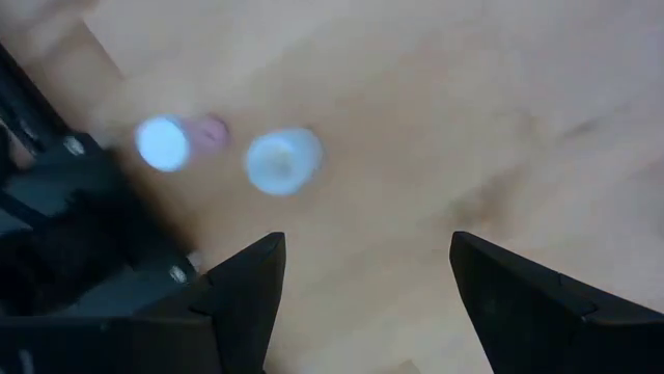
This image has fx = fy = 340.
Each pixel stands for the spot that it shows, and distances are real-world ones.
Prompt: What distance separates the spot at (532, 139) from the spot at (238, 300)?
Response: Approximately 0.214 m.

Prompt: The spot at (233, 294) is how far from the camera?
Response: Depth: 0.067 m.

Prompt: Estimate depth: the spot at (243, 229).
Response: 0.249 m from the camera.

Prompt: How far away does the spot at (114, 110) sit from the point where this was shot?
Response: The camera is 0.237 m from the spot at (114, 110).

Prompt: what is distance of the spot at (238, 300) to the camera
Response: About 0.069 m.

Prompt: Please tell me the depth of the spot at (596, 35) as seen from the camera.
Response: Close to 0.196 m.

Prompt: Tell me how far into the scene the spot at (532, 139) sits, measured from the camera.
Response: The spot at (532, 139) sits about 0.214 m away.

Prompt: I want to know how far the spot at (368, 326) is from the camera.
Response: I'd estimate 0.259 m.

